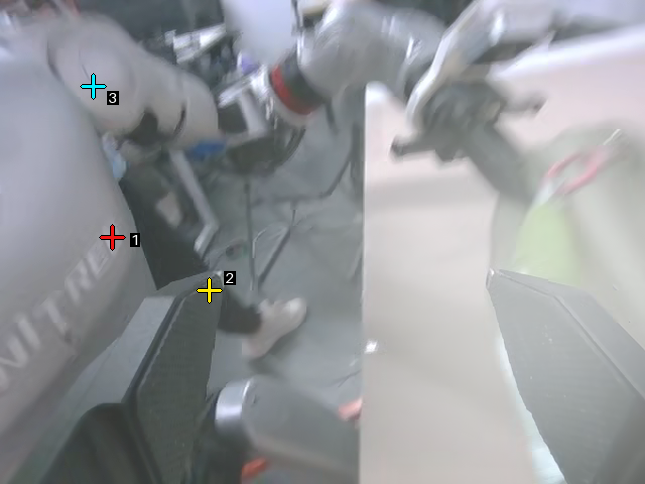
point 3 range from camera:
29.2 centimeters
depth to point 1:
31.9 centimeters
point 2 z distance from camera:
9.5 centimeters
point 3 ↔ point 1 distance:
11.5 centimeters
